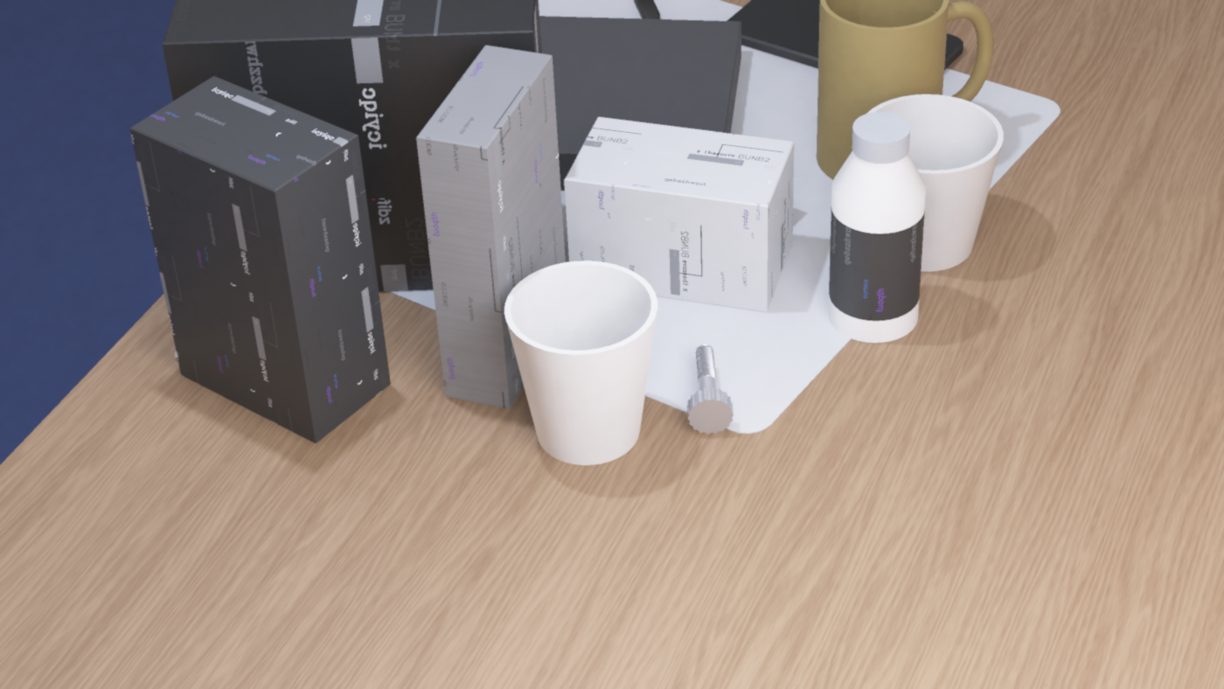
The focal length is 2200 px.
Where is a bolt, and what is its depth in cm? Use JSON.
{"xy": [709, 399], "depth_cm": 114.0}
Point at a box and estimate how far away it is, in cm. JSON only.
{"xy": [265, 255], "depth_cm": 109.4}
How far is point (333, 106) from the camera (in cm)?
118.4
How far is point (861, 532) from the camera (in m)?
1.092
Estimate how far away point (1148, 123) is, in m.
1.370
